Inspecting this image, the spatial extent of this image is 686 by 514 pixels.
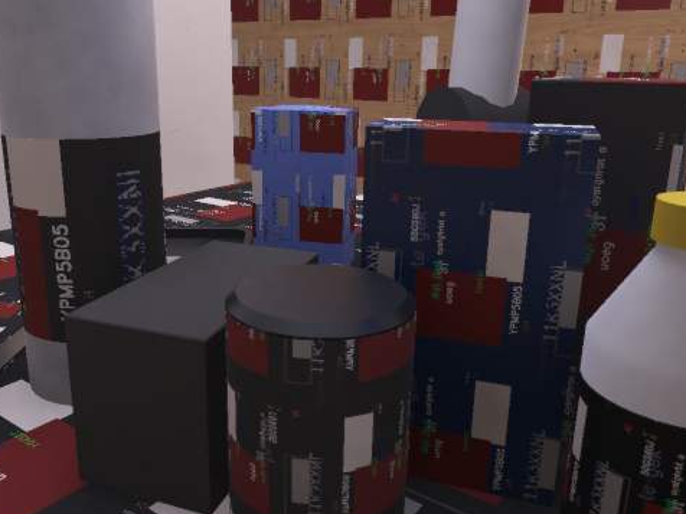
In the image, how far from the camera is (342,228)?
1.971 feet

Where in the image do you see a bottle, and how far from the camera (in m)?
(675, 444), 0.202 m

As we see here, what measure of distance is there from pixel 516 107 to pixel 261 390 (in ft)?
1.945

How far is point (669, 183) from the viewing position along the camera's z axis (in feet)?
0.985

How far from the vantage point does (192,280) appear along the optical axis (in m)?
0.334

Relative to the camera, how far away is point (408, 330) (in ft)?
0.786

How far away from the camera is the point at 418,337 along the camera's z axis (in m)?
0.302

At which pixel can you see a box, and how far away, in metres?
(162, 376), 0.275 metres

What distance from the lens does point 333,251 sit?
23.96 inches

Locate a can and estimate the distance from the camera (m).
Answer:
(319, 421), 0.228 m

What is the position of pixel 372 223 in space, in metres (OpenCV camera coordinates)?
(0.013, -0.015, 0.294)

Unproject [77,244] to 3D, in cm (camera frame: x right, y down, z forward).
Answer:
(-14.5, -0.7, 34.6)

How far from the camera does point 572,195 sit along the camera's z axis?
0.267 m

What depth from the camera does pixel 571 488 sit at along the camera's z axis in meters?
0.238
